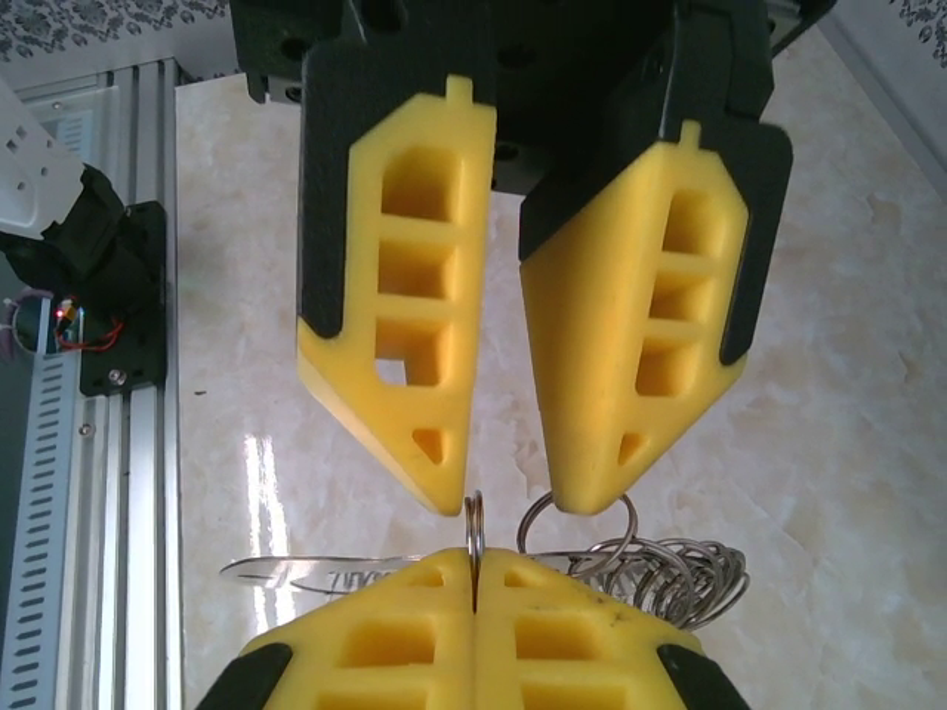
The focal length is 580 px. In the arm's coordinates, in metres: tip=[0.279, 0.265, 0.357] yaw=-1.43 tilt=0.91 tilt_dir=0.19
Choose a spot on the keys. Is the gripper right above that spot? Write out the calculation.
Keys: pixel (339, 570)
Going straight down, the gripper lands at: (502, 633)
Offset right in the image ~ -0.116 m
Offset up in the image ~ 0.042 m
Image right, in the arm's axes = (cos(yaw), sin(yaw)) = (cos(-1.43), sin(-1.43)) = (0.140, -0.990)
Image up, in the arm's axes = (-sin(yaw), cos(yaw)) = (0.990, 0.140)
Move = offset right * image right + offset up * image up = -0.116 * (0.140, -0.990) + 0.042 * (0.990, 0.140) = (0.025, 0.121) m
New position = tip + move = (0.279, 0.265) + (0.025, 0.121) = (0.304, 0.386) m
Length of the move = sqrt(0.025**2 + 0.121**2) = 0.124 m
Lined up (within 0.02 m)? 0.124 >= 0.02, so no
